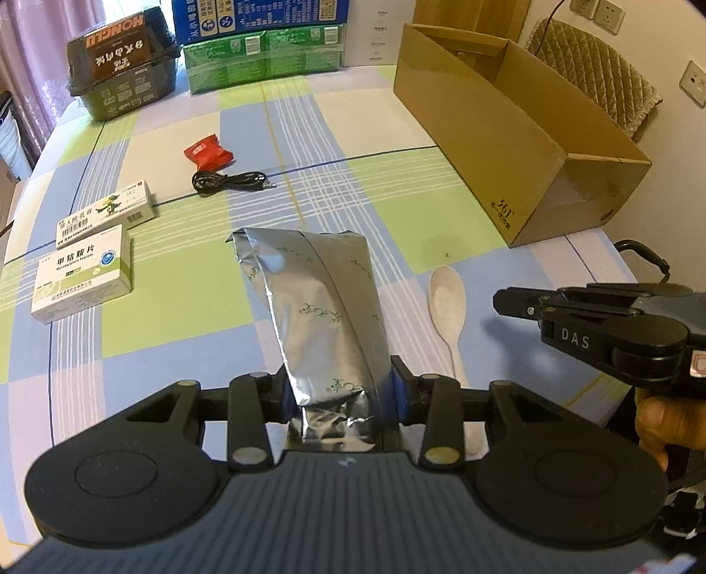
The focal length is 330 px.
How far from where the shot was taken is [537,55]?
2.140ft

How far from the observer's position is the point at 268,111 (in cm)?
42.3

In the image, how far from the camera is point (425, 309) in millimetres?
280

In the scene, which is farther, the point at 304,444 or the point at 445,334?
the point at 445,334

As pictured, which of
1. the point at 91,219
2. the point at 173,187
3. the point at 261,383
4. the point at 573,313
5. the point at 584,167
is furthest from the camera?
the point at 173,187

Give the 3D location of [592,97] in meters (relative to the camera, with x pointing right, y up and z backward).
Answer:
(0.628, 0.470, -0.564)

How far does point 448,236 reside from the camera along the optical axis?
0.33 m

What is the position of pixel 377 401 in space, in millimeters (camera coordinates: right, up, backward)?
(10, -40, -106)

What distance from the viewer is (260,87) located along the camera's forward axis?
463mm

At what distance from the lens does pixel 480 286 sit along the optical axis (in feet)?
0.97

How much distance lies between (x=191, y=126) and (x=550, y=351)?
52.6cm

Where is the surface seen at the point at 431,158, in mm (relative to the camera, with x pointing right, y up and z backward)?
(109, 158, -394)

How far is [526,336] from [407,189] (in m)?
0.20

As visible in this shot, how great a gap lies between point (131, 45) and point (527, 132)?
0.55m

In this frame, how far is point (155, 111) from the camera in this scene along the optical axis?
42.2cm

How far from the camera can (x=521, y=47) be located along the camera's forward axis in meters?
0.39

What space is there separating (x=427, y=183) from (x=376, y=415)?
319 mm

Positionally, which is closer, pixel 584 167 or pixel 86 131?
pixel 584 167

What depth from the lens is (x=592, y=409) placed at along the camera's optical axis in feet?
0.77

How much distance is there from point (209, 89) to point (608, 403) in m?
0.69

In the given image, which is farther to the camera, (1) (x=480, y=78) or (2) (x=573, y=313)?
(1) (x=480, y=78)

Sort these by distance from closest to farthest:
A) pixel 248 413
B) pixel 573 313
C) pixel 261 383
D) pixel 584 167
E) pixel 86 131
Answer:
1. pixel 248 413
2. pixel 261 383
3. pixel 573 313
4. pixel 584 167
5. pixel 86 131

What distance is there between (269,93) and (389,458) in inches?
20.93
